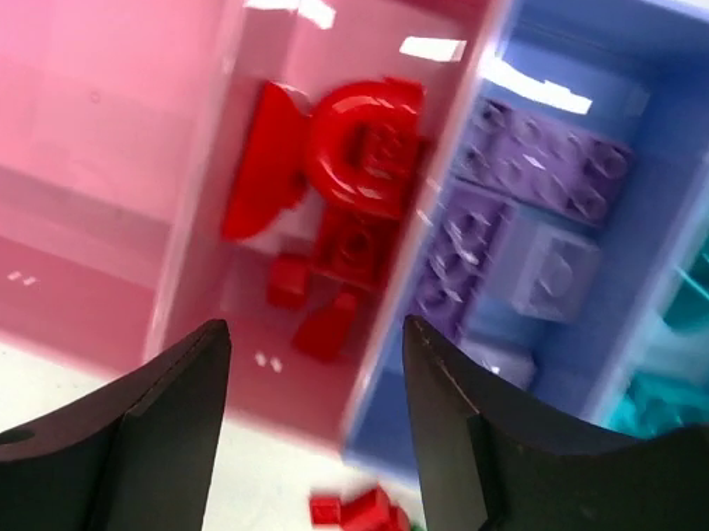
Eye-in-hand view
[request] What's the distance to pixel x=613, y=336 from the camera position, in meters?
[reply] Approximately 0.185 m.
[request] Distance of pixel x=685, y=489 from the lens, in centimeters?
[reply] Approximately 3.5 cm.
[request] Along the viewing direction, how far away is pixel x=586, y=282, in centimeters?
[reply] Approximately 21.4 cm.
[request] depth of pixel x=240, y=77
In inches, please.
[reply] Approximately 7.0 in.
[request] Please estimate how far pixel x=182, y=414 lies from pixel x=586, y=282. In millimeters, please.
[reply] Approximately 166 mm.
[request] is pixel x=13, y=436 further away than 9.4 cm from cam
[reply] No.
